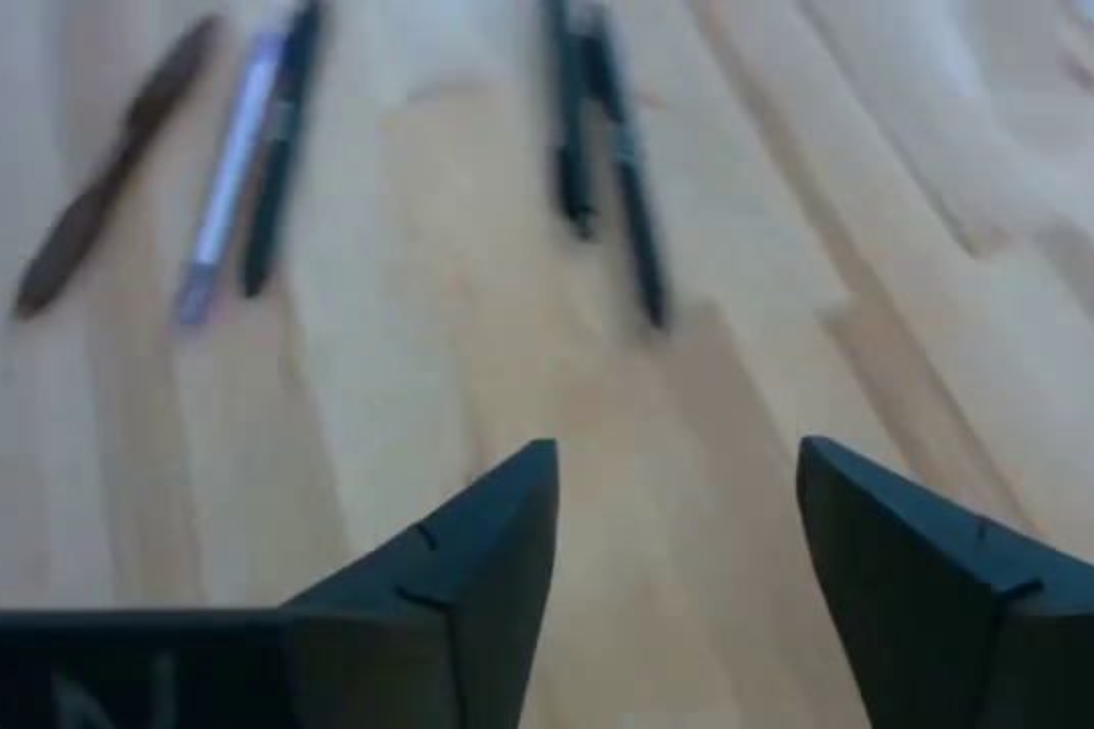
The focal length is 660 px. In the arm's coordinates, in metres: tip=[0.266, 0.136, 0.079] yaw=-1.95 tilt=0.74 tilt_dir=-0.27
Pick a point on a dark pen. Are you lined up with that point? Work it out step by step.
Dark pen: at (600, 43)
Going straight down, the gripper lands at: (697, 540)
Gap right in the image ≈ -0.033 m
Gap up in the image ≈ 0.193 m
Image right, in the arm's axes = (cos(yaw), sin(yaw)) = (cos(-1.95), sin(-1.95)) = (-0.370, -0.929)
Image up, in the arm's axes = (-sin(yaw), cos(yaw)) = (0.929, -0.370)
Move = gap right × image right + gap up × image up = -0.033 × (-0.370, -0.929) + 0.193 × (0.929, -0.370) = (0.192, -0.041) m
New position = tip + move = (0.266, 0.136) + (0.192, -0.041) = (0.458, 0.095) m
Length of the move = √(0.192² + (-0.041)²) = 0.196 m
Lined up (within 0.02 m)? 0.196 ≥ 0.02, so no
